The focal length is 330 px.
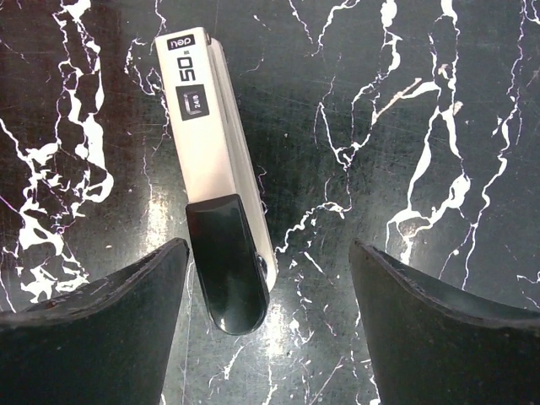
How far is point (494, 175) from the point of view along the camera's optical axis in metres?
0.20

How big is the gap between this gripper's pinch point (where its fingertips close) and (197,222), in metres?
0.03

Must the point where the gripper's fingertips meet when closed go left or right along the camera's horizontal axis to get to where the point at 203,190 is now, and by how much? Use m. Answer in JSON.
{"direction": "left", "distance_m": 0.030}

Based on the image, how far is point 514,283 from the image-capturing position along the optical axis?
0.21m

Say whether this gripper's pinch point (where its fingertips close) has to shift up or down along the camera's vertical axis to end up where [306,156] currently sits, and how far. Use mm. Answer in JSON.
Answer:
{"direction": "up", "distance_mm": 49}

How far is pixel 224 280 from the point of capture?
0.493 ft

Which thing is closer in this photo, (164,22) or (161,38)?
(161,38)

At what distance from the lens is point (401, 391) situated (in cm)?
9.2

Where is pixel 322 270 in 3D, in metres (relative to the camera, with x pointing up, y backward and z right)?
(-0.040, -0.207, 0.031)

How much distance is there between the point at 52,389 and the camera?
0.06 meters

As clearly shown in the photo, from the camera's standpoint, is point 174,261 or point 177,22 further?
point 177,22

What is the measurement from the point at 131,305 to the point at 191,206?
66mm

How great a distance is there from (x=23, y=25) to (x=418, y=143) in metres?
0.23

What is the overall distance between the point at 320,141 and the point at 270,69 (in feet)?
0.16

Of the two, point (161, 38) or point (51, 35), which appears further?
point (51, 35)

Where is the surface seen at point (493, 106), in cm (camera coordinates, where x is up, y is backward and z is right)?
(5.8, -19.0, 12.8)

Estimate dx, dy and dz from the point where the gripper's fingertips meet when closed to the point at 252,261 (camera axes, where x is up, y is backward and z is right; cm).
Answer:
(-0.6, -0.1, -0.8)

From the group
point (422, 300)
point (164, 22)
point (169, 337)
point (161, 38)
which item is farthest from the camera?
point (164, 22)

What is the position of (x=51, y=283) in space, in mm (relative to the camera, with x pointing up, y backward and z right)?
(-49, -209, -142)

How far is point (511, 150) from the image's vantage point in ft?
0.64

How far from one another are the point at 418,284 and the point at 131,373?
0.269 ft

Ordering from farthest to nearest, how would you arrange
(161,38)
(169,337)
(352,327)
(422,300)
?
1. (352,327)
2. (161,38)
3. (169,337)
4. (422,300)

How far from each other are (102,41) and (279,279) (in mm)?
173

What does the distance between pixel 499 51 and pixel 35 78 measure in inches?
10.39

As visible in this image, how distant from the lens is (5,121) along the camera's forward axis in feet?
0.63

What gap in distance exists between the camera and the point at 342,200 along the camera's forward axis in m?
0.20

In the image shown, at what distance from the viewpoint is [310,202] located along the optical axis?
0.20 metres
